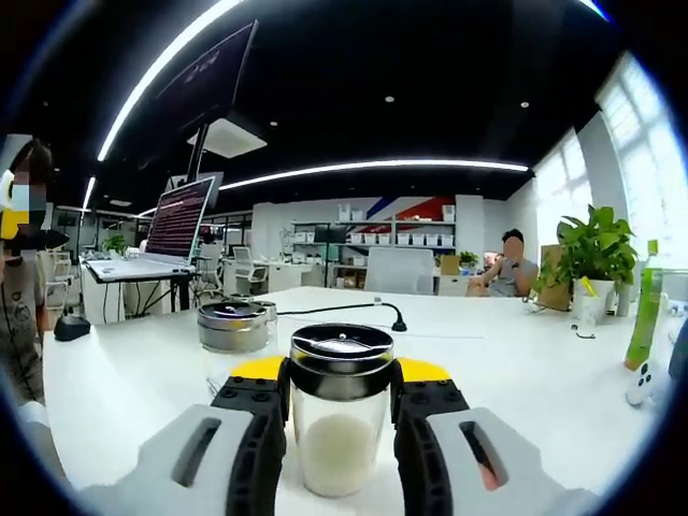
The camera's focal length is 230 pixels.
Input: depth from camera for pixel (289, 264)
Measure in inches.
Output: 142.0
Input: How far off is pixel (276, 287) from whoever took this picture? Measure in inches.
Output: 138.9
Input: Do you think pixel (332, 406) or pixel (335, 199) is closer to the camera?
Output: pixel (332, 406)
